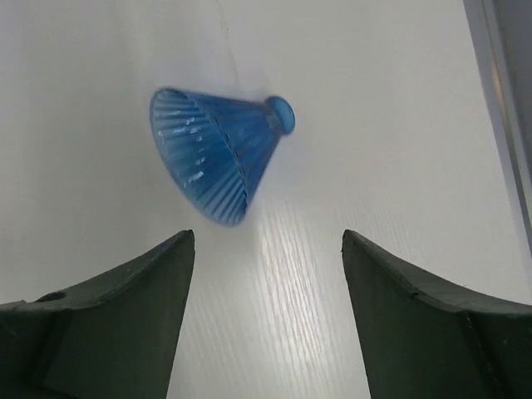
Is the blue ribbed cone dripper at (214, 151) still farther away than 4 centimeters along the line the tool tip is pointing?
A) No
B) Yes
B)
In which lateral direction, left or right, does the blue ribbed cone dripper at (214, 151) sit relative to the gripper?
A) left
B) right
A)
